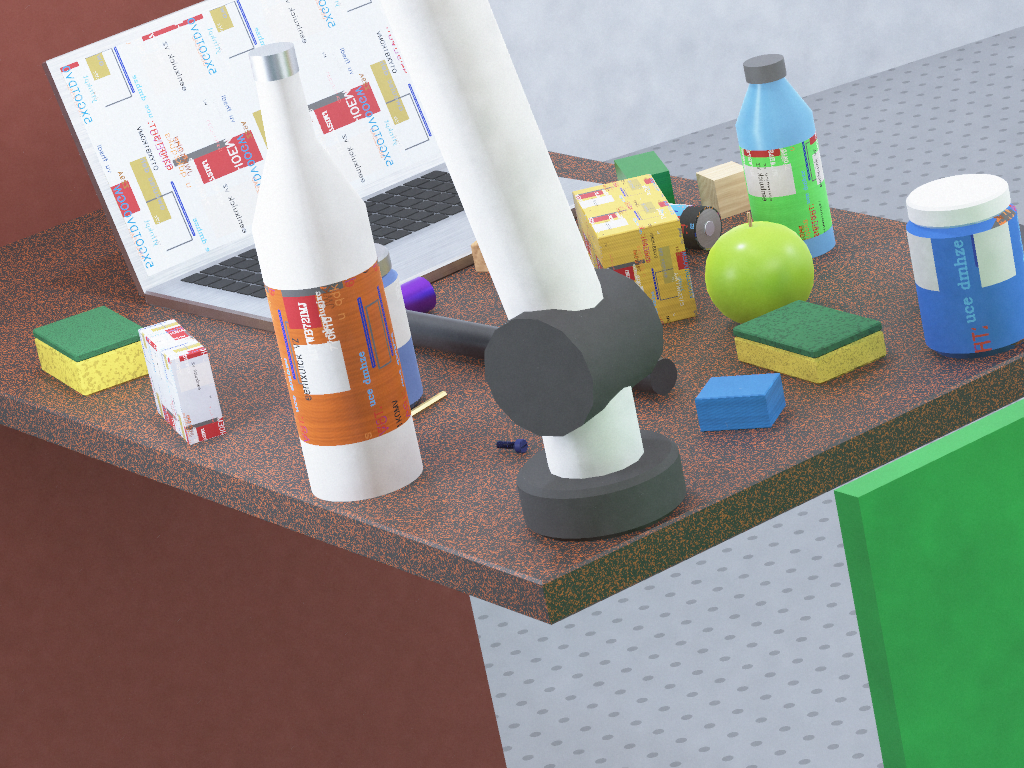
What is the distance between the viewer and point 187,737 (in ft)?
11.42

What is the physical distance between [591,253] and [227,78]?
0.44m

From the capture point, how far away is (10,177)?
129.20 inches

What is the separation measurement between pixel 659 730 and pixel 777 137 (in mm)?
1367

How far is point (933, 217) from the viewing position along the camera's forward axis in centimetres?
255.3

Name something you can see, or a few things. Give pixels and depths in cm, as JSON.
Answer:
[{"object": "cube", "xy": [724, 189], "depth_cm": 296.6}, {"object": "sponge", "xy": [809, 341], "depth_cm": 260.2}]

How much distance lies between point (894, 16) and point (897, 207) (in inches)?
28.69

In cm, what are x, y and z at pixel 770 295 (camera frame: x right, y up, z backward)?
(17.9, 6.1, -268.9)

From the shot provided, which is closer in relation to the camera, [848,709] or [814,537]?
[848,709]

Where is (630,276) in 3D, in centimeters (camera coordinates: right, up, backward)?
(8.4, 7.6, -275.5)

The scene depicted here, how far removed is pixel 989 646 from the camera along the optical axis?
2125 millimetres

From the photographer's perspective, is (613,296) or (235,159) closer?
(613,296)

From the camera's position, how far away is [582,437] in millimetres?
2411

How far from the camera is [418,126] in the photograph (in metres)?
3.21

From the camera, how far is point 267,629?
3.51 m

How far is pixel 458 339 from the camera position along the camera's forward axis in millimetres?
2773

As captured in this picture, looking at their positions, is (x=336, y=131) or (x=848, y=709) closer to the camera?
(x=336, y=131)

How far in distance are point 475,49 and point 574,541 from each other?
1.028ft
